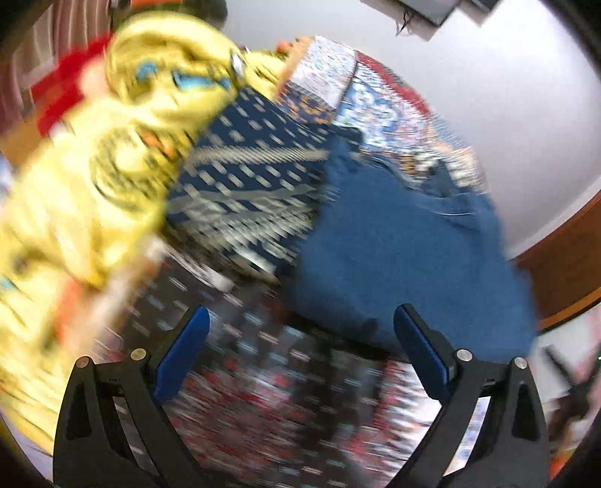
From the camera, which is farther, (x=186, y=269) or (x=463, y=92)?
(x=463, y=92)

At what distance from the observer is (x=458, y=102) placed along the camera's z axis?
2.931 ft

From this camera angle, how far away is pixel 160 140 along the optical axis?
6.97 inches

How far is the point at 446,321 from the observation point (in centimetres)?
16.9

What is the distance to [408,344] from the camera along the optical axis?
88 millimetres

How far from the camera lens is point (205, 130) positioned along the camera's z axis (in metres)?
0.202

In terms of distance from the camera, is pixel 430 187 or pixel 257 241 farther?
pixel 430 187

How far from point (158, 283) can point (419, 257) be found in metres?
0.214

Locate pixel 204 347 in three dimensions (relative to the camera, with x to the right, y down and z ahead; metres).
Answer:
(-0.062, 0.068, 0.129)

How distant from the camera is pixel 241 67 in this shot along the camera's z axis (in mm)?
225

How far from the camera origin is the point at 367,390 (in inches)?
5.80

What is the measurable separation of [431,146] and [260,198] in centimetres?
42.2

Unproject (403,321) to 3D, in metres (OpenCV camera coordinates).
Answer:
(0.047, 0.037, 0.095)

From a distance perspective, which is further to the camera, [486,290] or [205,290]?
[486,290]

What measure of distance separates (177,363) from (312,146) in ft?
0.878

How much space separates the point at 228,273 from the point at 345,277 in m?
0.086

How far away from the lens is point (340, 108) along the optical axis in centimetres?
35.0
